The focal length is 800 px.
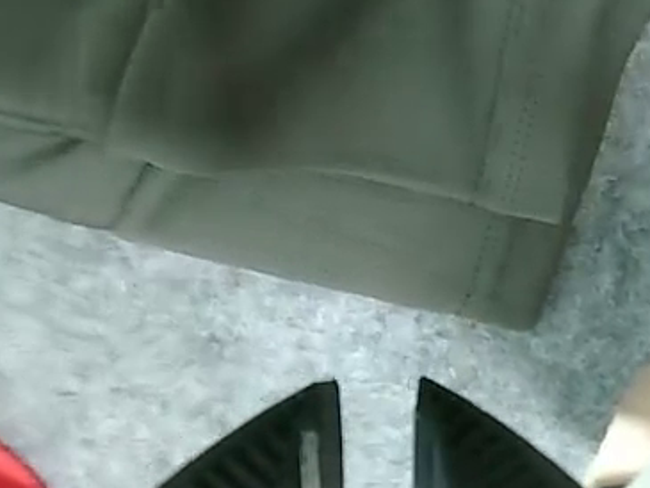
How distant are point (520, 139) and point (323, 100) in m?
0.045

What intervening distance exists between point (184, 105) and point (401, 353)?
7.8 cm

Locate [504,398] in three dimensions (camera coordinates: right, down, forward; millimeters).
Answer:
(46, 39, 200)

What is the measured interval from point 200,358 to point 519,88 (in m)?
0.100

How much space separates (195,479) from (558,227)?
0.365 feet

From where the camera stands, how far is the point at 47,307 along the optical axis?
19.7 centimetres

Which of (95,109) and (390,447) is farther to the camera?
(390,447)

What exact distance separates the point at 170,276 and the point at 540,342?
0.091 metres

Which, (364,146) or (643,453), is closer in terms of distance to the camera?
(364,146)

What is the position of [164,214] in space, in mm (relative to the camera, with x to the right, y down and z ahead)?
(-36, -7, 187)

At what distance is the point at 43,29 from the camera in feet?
0.568

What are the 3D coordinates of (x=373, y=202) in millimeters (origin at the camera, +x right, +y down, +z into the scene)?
(11, -10, 184)

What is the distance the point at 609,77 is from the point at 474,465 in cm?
10.0

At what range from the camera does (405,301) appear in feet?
0.633

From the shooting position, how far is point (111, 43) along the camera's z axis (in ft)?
0.569

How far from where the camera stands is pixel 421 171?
18.1 centimetres

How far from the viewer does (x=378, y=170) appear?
18.1cm

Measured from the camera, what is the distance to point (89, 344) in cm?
20.0

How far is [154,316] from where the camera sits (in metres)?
0.197

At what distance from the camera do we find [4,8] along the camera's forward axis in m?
0.172

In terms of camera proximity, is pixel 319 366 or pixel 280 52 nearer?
pixel 280 52
